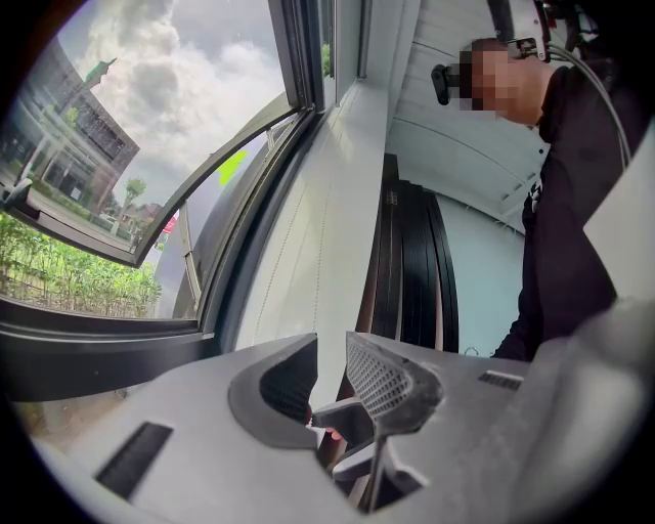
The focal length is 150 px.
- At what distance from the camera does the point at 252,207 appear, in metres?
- The point at 252,207 has a depth from the camera of 0.309 metres.
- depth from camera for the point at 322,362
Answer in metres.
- The depth of the point at 322,362 is 0.275 metres.
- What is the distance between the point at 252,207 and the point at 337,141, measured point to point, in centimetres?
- In the real scene, the point at 252,207 and the point at 337,141 are separated by 37.2 centimetres, point to point.
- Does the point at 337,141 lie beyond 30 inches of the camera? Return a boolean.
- false
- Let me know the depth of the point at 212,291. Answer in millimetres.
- The range from the camera to the point at 212,291 is 253 millimetres.
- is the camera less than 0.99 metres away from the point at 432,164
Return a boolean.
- false
